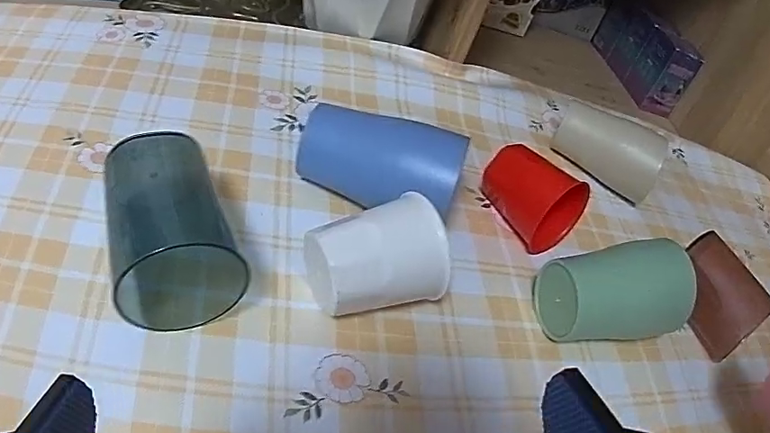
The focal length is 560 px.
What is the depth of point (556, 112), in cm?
54.9
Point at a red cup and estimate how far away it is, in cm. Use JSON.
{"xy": [541, 201], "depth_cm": 36.5}
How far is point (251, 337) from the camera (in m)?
0.299
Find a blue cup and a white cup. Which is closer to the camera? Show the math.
Blue cup: at (361, 157), depth ≈ 34.8 cm
White cup: at (381, 257), depth ≈ 29.3 cm
Comparison: 29.3 < 34.8
Closer: white cup
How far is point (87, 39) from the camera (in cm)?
45.8
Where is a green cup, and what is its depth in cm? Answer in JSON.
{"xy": [631, 291], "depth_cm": 31.4}
